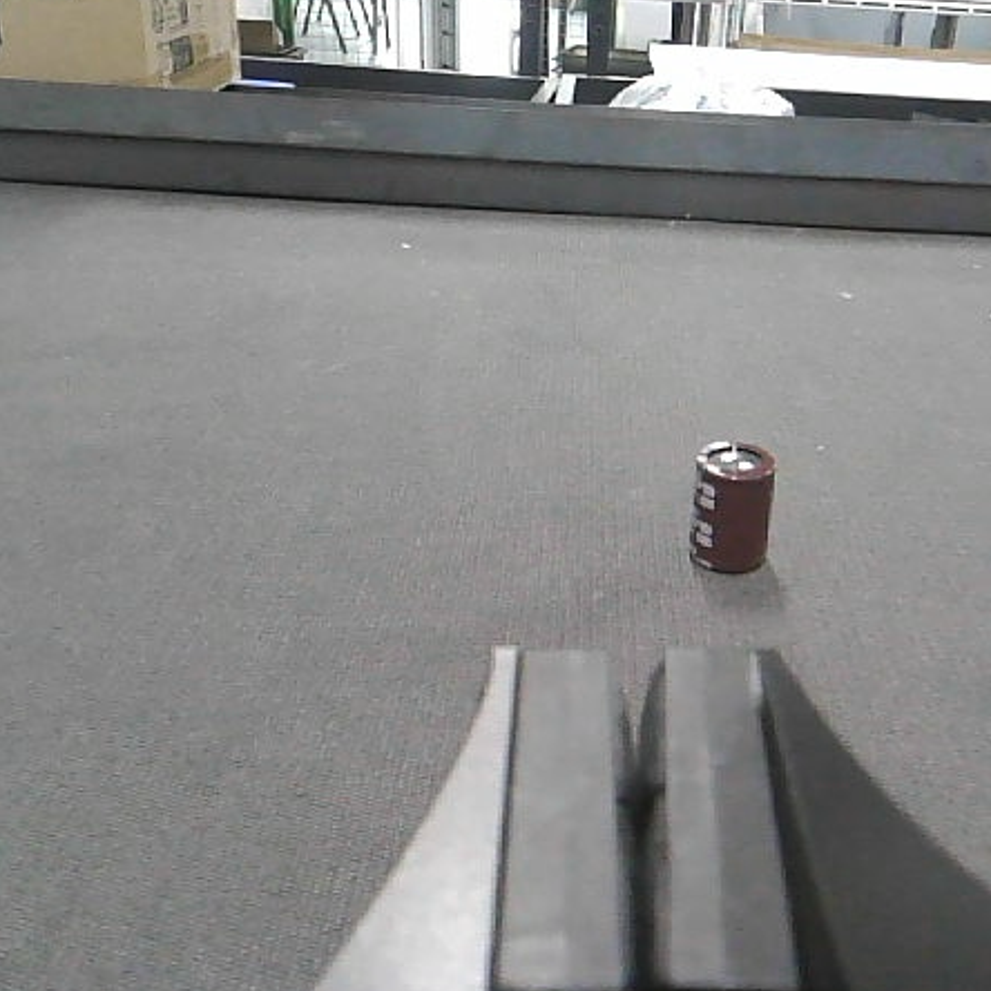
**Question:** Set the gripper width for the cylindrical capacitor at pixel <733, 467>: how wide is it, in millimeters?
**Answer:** 29

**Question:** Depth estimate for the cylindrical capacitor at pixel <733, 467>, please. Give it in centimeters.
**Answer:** 41

